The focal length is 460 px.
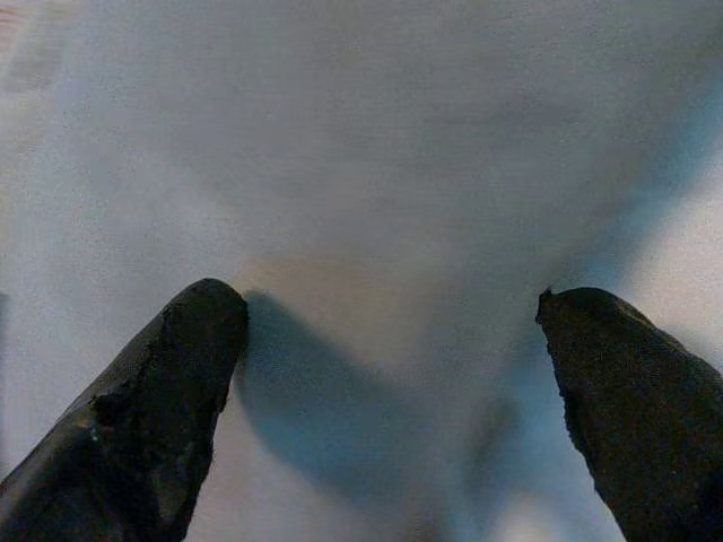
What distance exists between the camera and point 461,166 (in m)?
0.097

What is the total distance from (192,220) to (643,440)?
100mm

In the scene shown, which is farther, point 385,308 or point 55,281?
point 55,281

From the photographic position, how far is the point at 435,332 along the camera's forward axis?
3.85 inches

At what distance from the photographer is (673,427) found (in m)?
0.063

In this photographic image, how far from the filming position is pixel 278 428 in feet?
0.339

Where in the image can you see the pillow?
(395,169)

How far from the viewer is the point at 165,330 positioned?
0.238 ft

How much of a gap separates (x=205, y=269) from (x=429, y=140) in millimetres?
60

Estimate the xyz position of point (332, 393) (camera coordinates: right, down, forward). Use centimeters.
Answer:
(-0.7, 2.8, 10.2)

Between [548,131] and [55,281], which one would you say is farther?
[55,281]

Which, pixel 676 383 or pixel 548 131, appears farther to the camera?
pixel 548 131

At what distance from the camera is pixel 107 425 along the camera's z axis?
0.057 m

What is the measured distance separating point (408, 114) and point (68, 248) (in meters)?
0.099

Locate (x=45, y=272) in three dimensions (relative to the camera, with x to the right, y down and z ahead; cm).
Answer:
(-8.9, 0.2, 12.8)

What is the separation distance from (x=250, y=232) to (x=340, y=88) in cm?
3.9

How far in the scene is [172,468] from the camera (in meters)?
0.066

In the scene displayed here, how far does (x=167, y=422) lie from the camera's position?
0.067 metres
